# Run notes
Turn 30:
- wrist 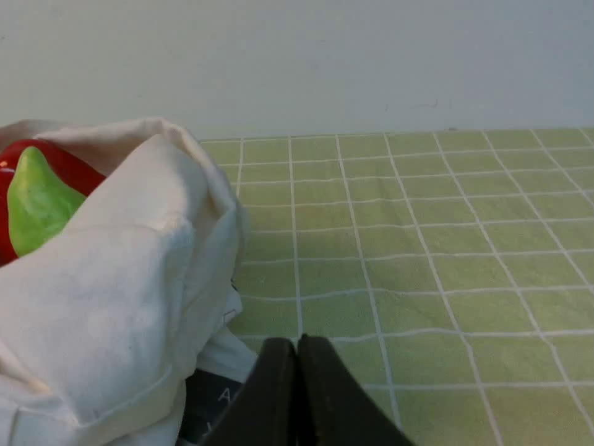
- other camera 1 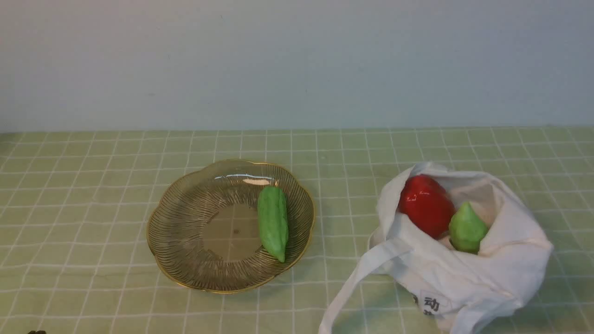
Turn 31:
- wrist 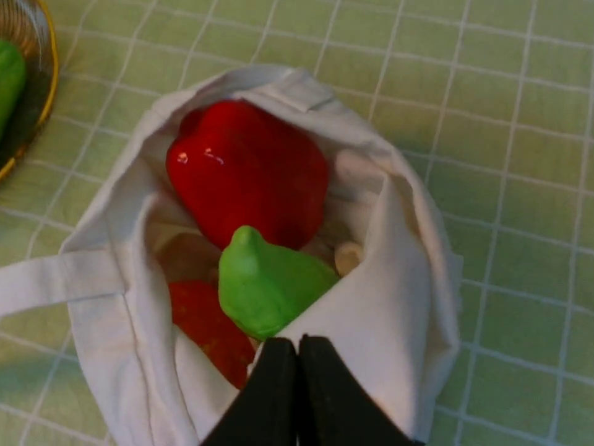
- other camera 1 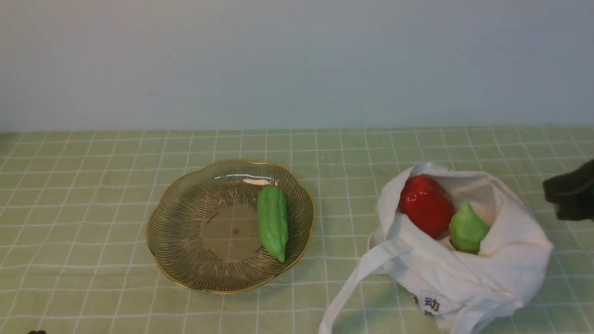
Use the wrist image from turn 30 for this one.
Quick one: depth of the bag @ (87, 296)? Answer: 20.0 cm
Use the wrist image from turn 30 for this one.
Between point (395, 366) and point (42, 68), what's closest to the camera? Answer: point (395, 366)
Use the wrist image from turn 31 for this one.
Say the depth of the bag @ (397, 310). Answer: 20.9 cm
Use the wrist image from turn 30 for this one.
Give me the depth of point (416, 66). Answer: 54.7 cm
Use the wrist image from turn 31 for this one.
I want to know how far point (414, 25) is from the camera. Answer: 43.8 cm
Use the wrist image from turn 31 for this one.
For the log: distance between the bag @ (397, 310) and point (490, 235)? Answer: 18.3 cm
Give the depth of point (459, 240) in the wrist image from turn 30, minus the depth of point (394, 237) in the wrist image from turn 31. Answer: 20.6 cm
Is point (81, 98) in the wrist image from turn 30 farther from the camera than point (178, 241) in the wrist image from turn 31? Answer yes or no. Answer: yes
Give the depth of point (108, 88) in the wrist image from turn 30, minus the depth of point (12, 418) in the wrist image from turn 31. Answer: 22.0 cm
